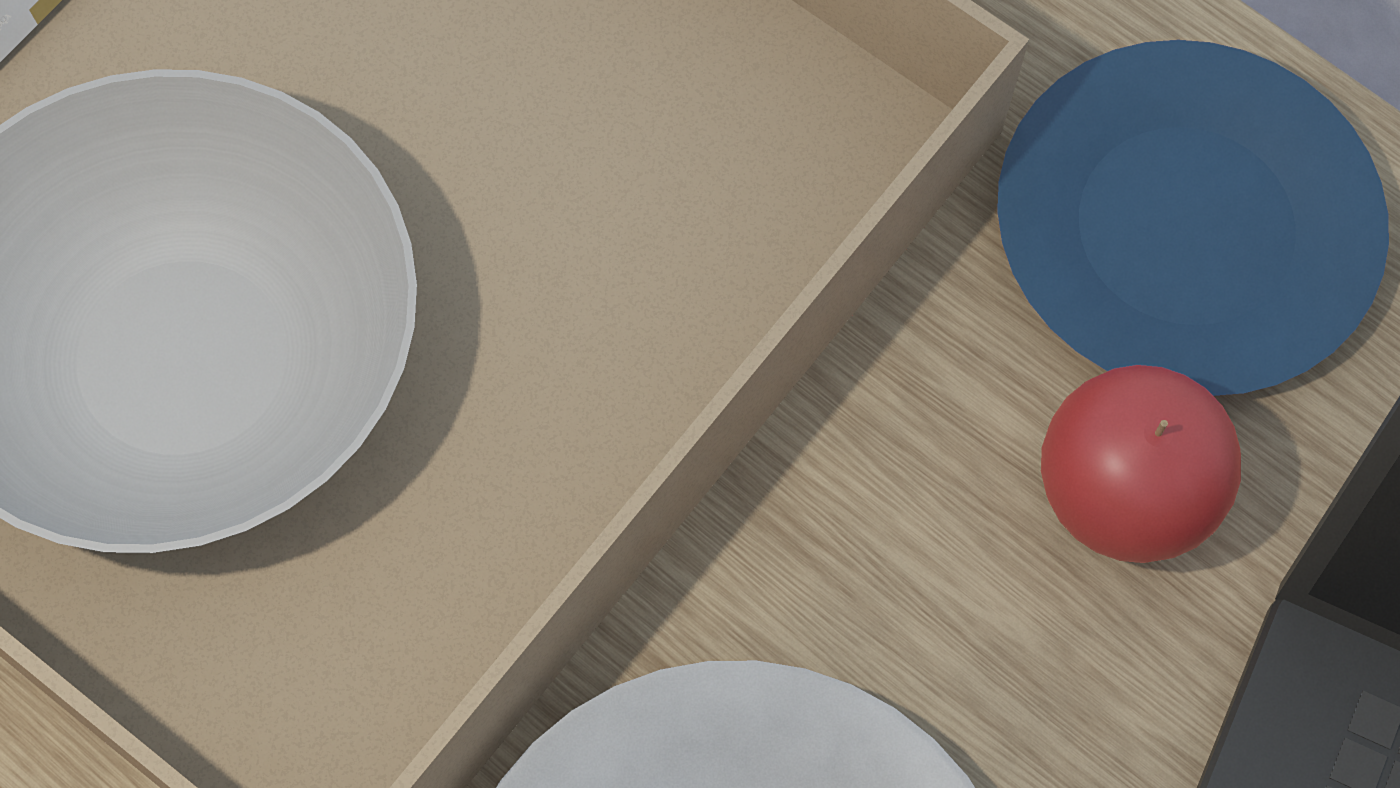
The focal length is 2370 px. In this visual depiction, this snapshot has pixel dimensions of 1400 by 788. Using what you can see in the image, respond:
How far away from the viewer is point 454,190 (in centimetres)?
92.7

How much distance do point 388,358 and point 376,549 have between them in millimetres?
73

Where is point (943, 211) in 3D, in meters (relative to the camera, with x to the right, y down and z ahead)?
(0.096, -0.072, 0.931)

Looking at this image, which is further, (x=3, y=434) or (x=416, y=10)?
(x=416, y=10)

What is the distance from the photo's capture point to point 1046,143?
36.54 inches

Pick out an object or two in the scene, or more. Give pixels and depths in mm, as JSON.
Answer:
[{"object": "plate", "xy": [1193, 215], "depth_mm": 927}]

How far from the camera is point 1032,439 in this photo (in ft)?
2.944

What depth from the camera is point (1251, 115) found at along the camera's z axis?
3.075 ft

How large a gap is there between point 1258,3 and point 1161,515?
2.049 feet

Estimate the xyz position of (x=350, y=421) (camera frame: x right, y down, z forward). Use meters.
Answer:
(-0.127, 0.010, 0.859)

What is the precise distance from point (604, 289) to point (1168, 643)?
0.251 meters

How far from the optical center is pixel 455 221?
0.922 meters

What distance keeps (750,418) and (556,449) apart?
7.6cm

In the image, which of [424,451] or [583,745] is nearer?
[583,745]

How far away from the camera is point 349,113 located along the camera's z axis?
0.938 metres

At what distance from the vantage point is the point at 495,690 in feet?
2.589

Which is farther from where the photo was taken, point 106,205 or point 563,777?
point 106,205

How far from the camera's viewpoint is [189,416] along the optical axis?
0.888 m
